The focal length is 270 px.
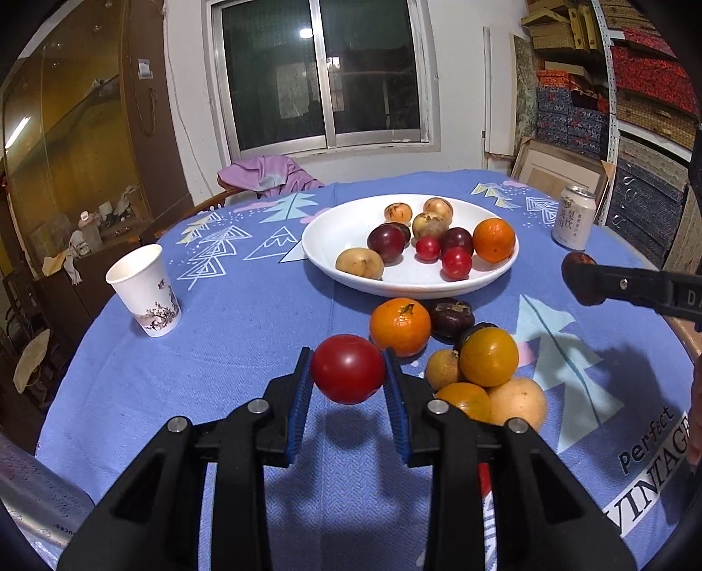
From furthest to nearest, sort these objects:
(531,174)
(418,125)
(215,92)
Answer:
(418,125), (531,174), (215,92)

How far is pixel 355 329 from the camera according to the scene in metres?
0.229

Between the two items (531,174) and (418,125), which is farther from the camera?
(418,125)

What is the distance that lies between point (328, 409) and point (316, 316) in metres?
0.096

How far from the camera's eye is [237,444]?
60 mm

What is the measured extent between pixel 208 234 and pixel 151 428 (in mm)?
374

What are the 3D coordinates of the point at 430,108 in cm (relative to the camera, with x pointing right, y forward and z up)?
(46.8, 120.9, 101.0)

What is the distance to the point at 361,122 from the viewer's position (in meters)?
1.281

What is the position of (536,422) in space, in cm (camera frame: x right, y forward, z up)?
(11.3, 11.6, -7.9)

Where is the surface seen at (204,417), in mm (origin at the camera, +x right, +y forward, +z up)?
(-107, 166, -96)

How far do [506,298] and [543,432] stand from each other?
145 millimetres

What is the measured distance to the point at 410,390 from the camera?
0.290ft

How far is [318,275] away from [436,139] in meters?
1.384

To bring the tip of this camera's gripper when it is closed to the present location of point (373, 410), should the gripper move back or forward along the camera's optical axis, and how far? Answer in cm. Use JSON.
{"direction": "forward", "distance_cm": 3.7}

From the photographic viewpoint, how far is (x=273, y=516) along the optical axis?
0.110 metres

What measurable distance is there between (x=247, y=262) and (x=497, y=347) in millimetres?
315

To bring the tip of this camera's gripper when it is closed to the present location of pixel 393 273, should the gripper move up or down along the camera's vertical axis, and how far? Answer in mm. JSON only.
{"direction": "up", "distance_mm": 51}

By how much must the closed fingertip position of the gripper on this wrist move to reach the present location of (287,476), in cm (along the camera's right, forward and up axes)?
(-3.6, 0.2, -7.8)

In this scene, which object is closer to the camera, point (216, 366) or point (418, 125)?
point (216, 366)

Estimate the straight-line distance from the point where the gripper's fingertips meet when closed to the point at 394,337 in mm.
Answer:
61

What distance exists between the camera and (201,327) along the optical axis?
25.1 centimetres

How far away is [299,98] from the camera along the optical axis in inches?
46.15

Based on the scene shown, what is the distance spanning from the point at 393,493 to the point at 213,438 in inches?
4.38

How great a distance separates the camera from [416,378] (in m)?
0.095

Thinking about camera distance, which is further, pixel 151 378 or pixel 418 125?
pixel 418 125

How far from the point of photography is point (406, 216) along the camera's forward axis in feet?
1.155

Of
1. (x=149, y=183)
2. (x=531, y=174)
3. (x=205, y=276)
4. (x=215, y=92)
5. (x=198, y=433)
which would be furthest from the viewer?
(x=531, y=174)
